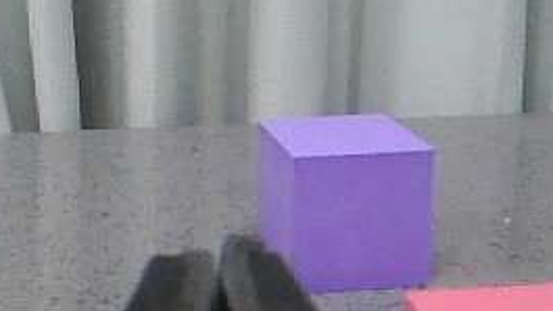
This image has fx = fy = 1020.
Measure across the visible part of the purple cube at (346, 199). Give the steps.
Actual size ≈ 7.9 cm
Edges: (346, 115), (346, 289)
Size in pixels = 289 - 115 = 174 px
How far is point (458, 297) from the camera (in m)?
0.285
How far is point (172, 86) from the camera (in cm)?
69.9
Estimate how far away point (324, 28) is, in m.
0.702
